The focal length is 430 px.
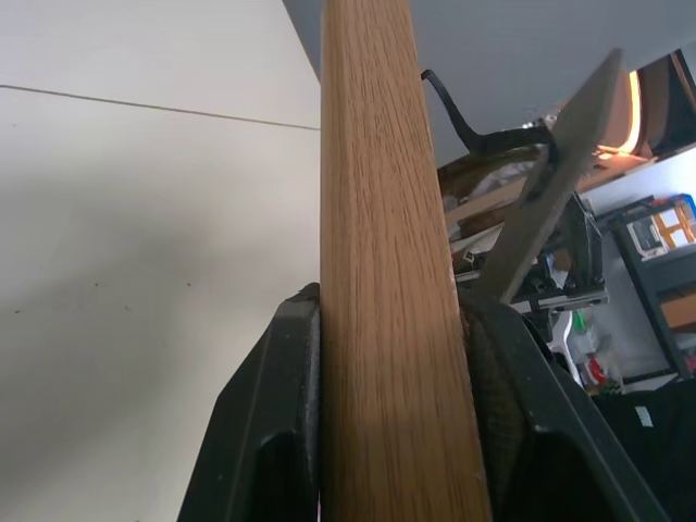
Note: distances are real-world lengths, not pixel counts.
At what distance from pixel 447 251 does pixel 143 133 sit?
0.269 meters

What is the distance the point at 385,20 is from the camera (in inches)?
4.90

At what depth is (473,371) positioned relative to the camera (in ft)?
0.250

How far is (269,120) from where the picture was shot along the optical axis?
0.439m

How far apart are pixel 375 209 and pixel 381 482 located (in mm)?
51

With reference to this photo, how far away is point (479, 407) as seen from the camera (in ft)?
0.235

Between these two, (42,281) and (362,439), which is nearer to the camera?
(362,439)

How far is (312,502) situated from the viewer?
6.2cm

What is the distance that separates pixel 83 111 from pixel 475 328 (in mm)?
271

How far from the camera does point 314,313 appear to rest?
0.273ft

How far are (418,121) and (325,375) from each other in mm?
66

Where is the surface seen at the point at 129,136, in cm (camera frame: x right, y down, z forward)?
(-14.0, -8.2, 27.6)

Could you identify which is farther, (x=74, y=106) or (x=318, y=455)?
(x=74, y=106)

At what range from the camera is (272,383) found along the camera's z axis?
6.3cm

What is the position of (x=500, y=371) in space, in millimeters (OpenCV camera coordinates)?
(23, 16, 64)

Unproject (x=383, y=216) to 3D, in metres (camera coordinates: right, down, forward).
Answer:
(0.008, -0.009, 0.089)

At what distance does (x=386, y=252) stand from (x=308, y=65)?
22.68 inches

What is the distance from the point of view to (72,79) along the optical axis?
10.02 inches

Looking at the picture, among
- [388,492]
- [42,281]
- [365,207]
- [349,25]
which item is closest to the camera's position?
[388,492]

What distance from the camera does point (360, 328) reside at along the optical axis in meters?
0.074

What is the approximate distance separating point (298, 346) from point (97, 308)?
0.602 feet

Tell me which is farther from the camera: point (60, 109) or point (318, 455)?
point (60, 109)

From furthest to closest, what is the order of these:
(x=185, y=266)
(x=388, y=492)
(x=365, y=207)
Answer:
(x=185, y=266) > (x=365, y=207) > (x=388, y=492)
